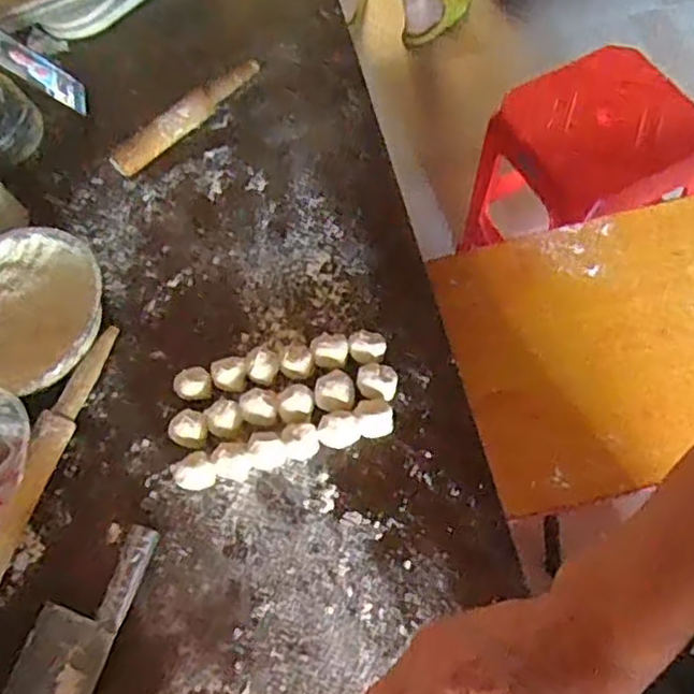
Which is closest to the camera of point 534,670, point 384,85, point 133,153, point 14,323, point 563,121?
point 534,670

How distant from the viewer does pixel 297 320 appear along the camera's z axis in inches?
33.25

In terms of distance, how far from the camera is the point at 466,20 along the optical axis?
6.651ft

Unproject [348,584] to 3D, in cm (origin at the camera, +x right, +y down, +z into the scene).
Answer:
(0.2, 23.3, 69.7)

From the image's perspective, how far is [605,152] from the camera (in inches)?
49.74

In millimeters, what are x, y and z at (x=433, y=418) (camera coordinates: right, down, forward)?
(93, 77, 767)

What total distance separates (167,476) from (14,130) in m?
0.566

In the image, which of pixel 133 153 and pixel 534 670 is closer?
pixel 534 670

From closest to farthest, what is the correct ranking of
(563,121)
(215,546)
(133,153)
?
(215,546) < (133,153) < (563,121)

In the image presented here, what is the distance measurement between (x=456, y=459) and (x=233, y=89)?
621 millimetres

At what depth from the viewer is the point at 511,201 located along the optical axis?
1.403m

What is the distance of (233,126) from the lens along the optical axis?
39.39 inches

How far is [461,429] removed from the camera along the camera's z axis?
76.3cm

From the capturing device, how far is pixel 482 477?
2.394ft

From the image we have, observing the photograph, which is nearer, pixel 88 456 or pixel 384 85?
pixel 88 456

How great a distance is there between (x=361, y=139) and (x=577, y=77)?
0.512 m

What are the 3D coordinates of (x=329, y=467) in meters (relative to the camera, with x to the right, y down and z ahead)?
(-0.019, 0.128, 0.753)

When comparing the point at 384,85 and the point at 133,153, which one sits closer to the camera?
the point at 133,153

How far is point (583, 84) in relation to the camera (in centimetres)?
124.4

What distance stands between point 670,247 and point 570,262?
0.469 feet

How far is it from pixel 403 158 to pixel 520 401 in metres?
1.223

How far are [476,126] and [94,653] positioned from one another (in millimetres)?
1884

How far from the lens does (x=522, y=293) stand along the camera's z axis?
101.1 cm
